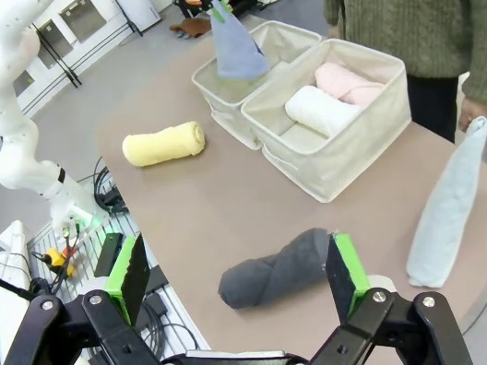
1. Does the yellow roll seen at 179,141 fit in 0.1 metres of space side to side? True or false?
true
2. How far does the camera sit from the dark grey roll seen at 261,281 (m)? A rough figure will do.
approximately 0.49 metres
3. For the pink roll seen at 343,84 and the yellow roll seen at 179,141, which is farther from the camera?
the yellow roll
